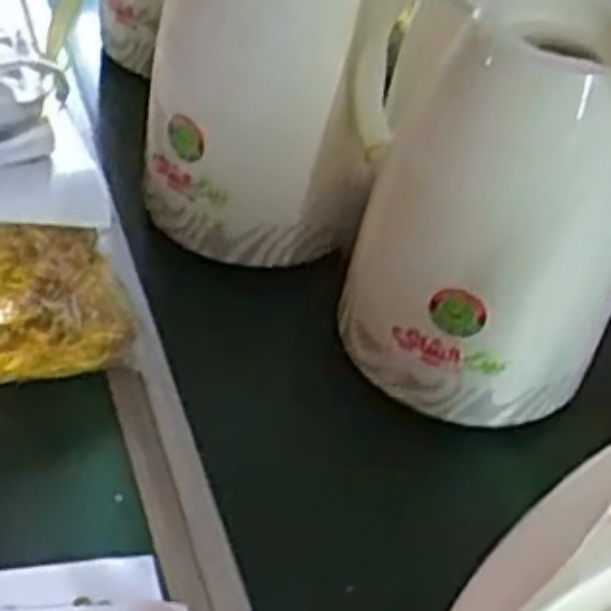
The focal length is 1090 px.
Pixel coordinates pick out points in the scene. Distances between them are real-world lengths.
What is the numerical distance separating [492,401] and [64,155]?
0.307 meters

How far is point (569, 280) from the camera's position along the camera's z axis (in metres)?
0.627

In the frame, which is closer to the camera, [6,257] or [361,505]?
[6,257]

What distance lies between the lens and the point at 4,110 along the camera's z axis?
0.653 meters

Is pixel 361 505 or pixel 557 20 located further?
pixel 361 505

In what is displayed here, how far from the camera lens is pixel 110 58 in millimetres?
922

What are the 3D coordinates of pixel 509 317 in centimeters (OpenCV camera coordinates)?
(11.5, 0.7, 63.7)

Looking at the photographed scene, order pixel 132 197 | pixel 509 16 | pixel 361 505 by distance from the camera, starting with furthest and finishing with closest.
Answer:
1. pixel 132 197
2. pixel 361 505
3. pixel 509 16

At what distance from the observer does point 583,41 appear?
609 mm

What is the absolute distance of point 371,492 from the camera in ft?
2.727

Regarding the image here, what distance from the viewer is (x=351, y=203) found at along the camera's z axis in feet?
2.370

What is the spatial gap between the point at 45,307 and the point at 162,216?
0.154m

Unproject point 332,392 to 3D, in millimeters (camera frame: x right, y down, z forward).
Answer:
(20, 65, 818)

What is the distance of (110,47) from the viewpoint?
0.913m

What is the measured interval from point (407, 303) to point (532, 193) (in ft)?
0.317

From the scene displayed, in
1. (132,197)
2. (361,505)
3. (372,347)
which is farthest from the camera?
(132,197)

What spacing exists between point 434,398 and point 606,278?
12.0 centimetres

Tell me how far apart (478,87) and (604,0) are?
8.0cm

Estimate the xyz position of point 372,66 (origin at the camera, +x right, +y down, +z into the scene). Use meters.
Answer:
(0.038, -0.139, 0.659)

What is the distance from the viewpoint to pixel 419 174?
660 millimetres

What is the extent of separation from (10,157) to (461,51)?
10.49 inches

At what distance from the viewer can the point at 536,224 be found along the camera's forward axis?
615mm

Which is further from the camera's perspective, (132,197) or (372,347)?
(132,197)
